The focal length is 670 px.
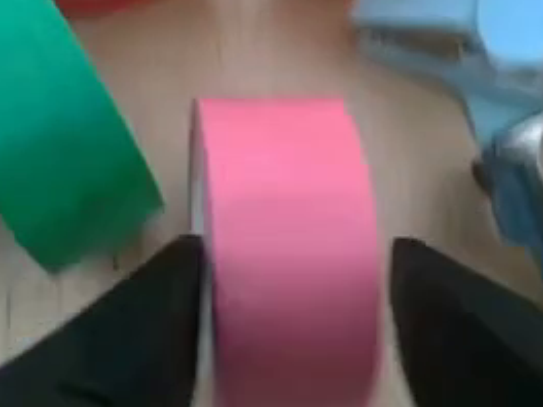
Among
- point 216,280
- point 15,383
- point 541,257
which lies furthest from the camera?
point 541,257

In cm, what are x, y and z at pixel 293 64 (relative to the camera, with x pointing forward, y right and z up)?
(16.9, 0.5, 3.5)

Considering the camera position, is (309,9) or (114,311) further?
(309,9)

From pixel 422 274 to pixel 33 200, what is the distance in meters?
0.060

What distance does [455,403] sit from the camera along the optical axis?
84 mm

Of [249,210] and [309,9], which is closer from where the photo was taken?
[249,210]

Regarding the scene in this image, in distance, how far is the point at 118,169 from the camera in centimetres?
10.9

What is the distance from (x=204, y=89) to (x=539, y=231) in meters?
0.083

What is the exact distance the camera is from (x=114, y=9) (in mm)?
165

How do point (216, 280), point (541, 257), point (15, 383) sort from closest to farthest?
point (15, 383) → point (216, 280) → point (541, 257)

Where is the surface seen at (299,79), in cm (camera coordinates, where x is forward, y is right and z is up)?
(16.8, 0.7, 3.2)

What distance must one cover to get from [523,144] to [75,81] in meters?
0.093

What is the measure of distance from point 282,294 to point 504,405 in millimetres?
35

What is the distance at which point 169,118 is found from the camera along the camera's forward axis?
16.1cm

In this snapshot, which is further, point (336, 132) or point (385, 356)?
point (385, 356)

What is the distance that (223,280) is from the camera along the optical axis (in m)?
0.096

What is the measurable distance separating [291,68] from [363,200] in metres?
0.075

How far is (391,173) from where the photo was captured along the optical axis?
6.52 inches

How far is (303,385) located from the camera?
10.2cm

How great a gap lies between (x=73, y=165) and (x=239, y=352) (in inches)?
1.53

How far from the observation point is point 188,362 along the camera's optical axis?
9.1 centimetres

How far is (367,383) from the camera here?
0.104m

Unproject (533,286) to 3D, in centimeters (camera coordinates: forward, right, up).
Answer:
(16.4, 6.2, -2.0)
